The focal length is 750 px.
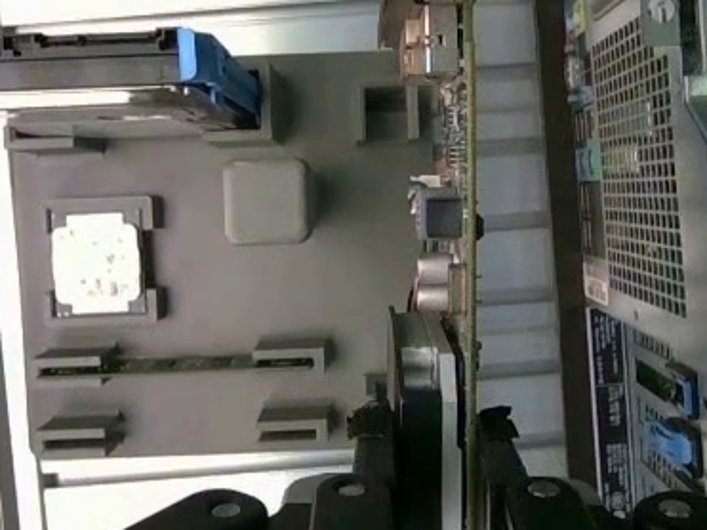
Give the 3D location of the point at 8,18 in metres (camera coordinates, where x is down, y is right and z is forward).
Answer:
(-0.131, -0.183, 0.396)

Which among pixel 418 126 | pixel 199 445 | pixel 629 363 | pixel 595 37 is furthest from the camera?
pixel 199 445

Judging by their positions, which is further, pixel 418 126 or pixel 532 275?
pixel 532 275

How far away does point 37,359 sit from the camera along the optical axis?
0.381m

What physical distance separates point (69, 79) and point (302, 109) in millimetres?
161

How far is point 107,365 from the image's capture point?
38.9cm

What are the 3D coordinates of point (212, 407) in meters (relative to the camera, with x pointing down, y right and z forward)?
(0.074, -0.074, 0.405)

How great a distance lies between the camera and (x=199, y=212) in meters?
0.395

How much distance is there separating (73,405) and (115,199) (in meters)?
0.113

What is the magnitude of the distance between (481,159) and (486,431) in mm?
267

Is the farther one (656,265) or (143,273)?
(143,273)

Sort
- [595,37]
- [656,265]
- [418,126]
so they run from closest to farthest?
[656,265] < [595,37] < [418,126]

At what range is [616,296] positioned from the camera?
1.093ft

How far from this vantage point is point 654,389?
355 millimetres

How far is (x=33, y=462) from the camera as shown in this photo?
41.9 centimetres

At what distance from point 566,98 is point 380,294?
13.9cm

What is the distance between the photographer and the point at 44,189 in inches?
15.65

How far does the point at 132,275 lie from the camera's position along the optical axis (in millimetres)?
383

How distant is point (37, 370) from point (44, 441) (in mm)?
37

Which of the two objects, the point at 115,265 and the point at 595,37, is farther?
the point at 115,265

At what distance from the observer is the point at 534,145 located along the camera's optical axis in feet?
1.280

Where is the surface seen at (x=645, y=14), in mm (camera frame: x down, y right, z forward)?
(-82, 96, 236)

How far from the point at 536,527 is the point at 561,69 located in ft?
1.020
